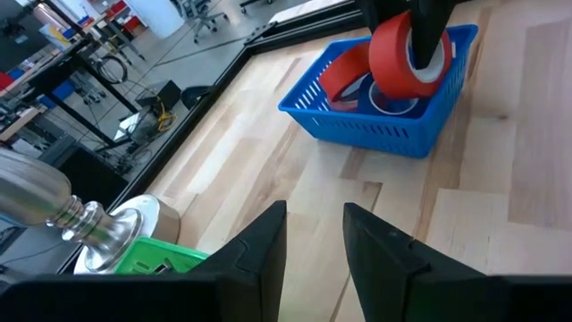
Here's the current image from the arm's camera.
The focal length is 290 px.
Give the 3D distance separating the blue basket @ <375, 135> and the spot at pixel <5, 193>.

Approx. 31.7 cm

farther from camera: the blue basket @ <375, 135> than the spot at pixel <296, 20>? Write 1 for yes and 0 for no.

0

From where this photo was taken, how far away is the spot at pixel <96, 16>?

Approx. 344.2 cm

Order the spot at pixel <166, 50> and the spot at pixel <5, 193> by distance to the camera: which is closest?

The spot at pixel <5, 193>

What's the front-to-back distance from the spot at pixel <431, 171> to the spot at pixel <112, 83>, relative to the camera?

Approx. 239.0 cm

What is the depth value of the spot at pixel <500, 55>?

Approx. 27.6 cm

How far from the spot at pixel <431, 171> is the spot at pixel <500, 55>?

Approx. 14.9 cm

